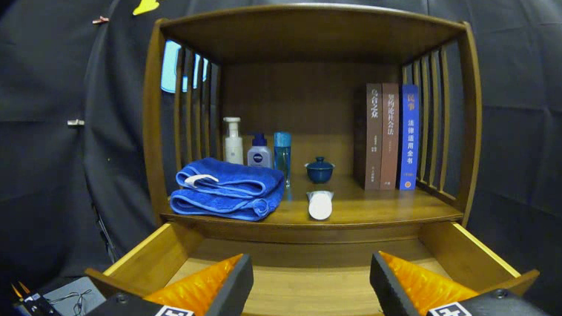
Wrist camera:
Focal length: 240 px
Depth estimate for the dark blue lidded cup at pixel 319,170, please.
=> approx. 565 mm
Depth estimate for the wooden drawer at pixel 158,252, please.
=> approx. 328 mm
Depth estimate for the countertop at pixel 373,209, please.
=> approx. 396 mm
Depth estimate for the point at 190,218, please.
=> approx. 370 mm
Depth estimate for the small blue-capped bottle at pixel 259,150, please.
=> approx. 584 mm
Depth estimate for the point at 302,145, please.
=> approx. 675 mm
